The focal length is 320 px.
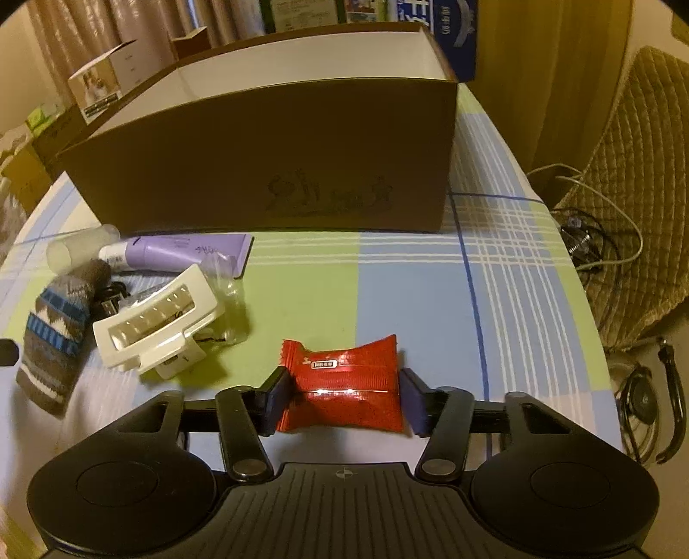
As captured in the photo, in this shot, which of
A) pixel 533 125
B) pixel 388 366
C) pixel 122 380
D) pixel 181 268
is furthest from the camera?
pixel 533 125

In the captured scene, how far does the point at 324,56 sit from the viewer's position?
0.317m

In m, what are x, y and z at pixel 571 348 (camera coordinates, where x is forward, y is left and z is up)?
(0.166, -0.145, -0.033)

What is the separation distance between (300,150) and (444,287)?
0.128 m

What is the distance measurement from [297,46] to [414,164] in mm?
278

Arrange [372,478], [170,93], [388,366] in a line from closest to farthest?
[372,478] < [388,366] < [170,93]

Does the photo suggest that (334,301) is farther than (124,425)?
Yes

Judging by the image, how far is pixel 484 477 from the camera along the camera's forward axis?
5.1 cm

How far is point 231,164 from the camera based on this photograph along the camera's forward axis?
201 mm

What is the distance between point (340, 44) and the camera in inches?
11.85

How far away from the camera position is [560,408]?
146mm

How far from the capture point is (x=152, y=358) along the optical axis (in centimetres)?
15.8

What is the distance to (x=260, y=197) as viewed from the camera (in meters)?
0.224

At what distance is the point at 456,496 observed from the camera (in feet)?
0.156

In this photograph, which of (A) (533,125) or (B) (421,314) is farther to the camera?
(A) (533,125)

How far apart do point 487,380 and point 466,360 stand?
1.7 centimetres

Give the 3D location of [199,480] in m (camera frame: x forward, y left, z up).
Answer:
(0.050, 0.027, -0.035)

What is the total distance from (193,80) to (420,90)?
1.263 ft

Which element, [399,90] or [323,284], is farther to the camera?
[323,284]

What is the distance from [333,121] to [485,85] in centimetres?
58.5

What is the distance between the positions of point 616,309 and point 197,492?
0.746 metres

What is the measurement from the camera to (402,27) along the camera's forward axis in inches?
10.70

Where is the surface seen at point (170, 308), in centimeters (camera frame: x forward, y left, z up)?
(17.2, 10.3, -0.7)
